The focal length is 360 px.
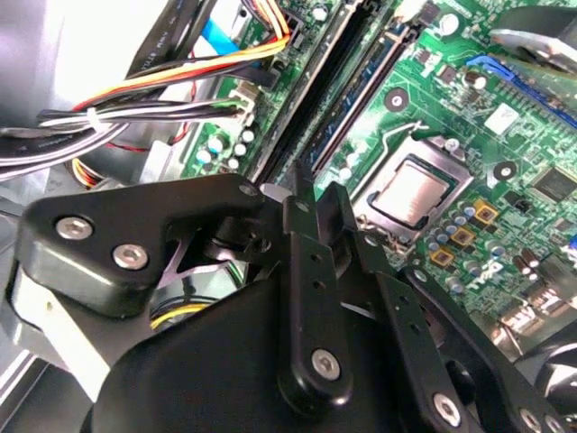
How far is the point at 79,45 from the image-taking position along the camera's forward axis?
0.627 feet

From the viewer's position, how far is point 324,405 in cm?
6.0

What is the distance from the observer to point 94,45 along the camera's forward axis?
191 millimetres

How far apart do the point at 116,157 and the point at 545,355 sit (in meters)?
0.271

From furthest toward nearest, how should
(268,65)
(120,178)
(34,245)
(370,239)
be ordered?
(120,178), (268,65), (370,239), (34,245)

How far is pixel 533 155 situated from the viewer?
18.9cm

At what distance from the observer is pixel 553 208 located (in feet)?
0.672

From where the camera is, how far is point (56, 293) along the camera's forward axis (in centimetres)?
7.1

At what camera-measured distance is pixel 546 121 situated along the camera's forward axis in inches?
7.05

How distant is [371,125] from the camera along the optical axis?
18.6 cm

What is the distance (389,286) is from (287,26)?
10.4 centimetres

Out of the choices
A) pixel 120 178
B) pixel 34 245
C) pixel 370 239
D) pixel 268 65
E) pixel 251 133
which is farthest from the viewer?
pixel 120 178

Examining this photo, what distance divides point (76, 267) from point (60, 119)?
0.093m

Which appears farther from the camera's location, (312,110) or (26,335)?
(312,110)

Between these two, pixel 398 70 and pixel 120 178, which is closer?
pixel 398 70

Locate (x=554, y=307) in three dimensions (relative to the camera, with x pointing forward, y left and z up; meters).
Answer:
(0.231, -0.175, -0.061)

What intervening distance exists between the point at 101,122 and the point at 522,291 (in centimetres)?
26.6

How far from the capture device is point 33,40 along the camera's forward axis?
19.1 centimetres

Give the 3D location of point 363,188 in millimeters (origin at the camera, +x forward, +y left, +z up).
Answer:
(201, -43, 14)

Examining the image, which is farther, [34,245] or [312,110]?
[312,110]

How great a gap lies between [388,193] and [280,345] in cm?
14.6

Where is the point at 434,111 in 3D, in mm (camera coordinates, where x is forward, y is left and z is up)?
(180, -74, 52)

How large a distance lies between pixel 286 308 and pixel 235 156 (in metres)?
0.126
